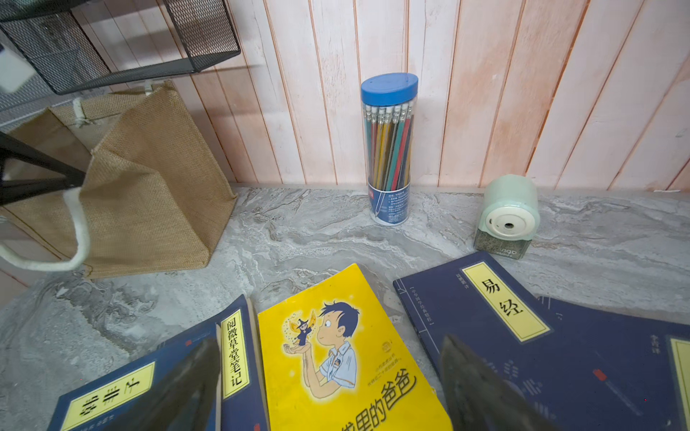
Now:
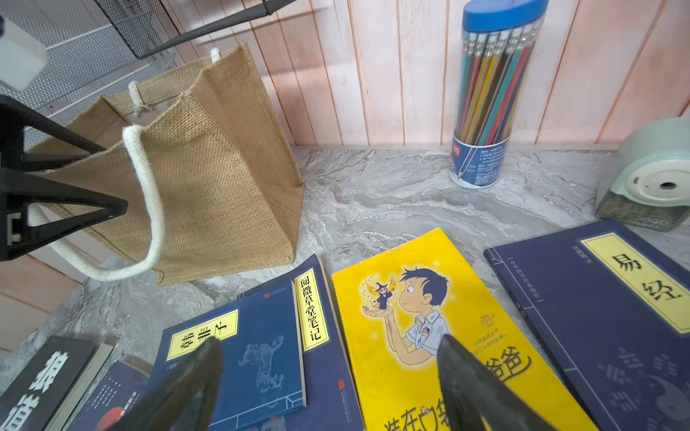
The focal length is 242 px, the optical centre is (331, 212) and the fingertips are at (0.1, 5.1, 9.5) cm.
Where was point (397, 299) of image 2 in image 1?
[315, 333]
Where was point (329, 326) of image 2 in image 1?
[251, 369]
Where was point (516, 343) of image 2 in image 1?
[406, 365]
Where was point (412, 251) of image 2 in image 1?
[332, 286]
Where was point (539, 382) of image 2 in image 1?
[420, 398]
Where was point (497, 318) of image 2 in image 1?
[394, 343]
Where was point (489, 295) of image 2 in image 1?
[390, 323]
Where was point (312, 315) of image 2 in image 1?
[235, 359]
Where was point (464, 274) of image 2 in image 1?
[371, 305]
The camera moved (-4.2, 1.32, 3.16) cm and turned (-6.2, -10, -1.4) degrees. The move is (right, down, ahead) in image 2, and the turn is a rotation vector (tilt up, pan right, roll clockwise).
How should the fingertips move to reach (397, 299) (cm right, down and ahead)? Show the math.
Match in image 1: (315, 333)
Lens distortion: small
Without the rotation = (315, 333) rotated by (6.2, 10, 1.4) degrees = (355, 302)
Disparity in x = 355 - 397 = -42 px
Pixels from centre = 355 - 331 = 24 px
Depth = (focal length * move right - pixels from centre * move ahead) / disparity = (242 * (-4.2) - 24 * 3.16) / (-42) = (-1016.4 - 75.84) / (-42) = -1092.24 / (-42) = 26.0 cm
Right of the camera ≈ 7.0 cm
Down from the camera ≈ 8.7 cm
Offset = (right, down, depth) - fingertips = (7.0, 8.7, 26.0) - (0.1, 5.1, 9.5) = (6.9, 3.6, 16.5) cm
Between the fingers? no
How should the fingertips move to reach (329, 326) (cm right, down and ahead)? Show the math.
Match in image 1: (251, 369)
Lens distortion: small
Without the rotation = (251, 369) rotated by (6.2, 10, 1.4) degrees = (296, 328)
Disparity in x = 296 - 329 = -33 px
Pixels from centre = 296 - 331 = -35 px
Depth = (focal length * move right - pixels from centre * move ahead) / disparity = (242 * (-4.2) - (-35) * 3.16) / (-33) = (-1016.4 - (-110.6)) / (-33) = -905.8 / (-33) = 27.4 cm
Right of the camera ≈ -0.2 cm
Down from the camera ≈ 12.1 cm
Offset = (right, down, depth) - fingertips = (-0.2, 12.1, 27.4) - (0.1, 5.1, 9.5) = (-0.3, 7.0, 17.9) cm
Between the fingers? no
